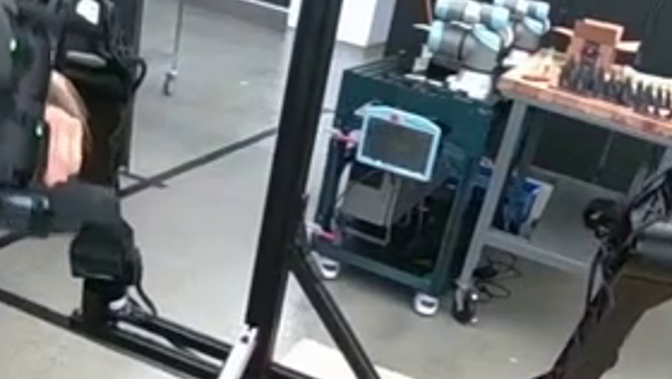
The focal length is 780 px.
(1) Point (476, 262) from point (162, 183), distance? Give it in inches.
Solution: 61.1 in
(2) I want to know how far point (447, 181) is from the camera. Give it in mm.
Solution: 2941 mm
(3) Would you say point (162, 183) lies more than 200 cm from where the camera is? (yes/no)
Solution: yes
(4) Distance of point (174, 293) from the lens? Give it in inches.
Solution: 108.9 in
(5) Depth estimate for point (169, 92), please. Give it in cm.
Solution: 499.3 cm
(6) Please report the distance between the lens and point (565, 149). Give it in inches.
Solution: 146.2 in
